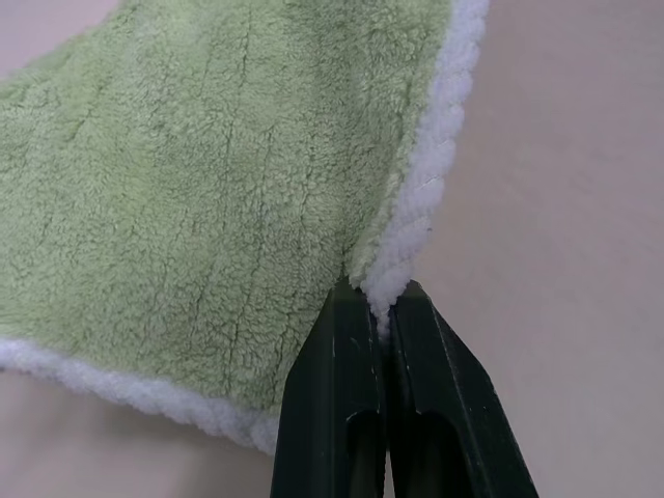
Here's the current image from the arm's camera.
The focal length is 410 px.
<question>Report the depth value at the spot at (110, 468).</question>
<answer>10.2 cm.</answer>
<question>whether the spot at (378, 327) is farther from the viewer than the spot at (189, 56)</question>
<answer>No.</answer>
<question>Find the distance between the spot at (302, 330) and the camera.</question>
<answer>8.6 cm.</answer>
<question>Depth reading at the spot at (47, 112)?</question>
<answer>12.0 cm.</answer>
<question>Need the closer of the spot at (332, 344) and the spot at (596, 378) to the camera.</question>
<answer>The spot at (332, 344).</answer>
